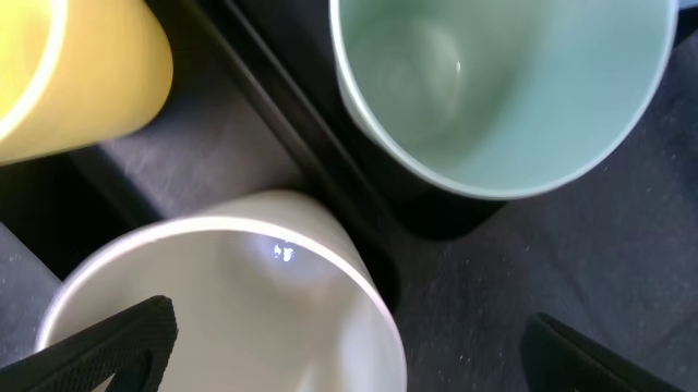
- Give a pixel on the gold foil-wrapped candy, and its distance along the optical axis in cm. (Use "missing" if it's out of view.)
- missing
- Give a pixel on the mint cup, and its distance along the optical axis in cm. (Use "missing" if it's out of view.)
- <491, 87>, 14.2 cm
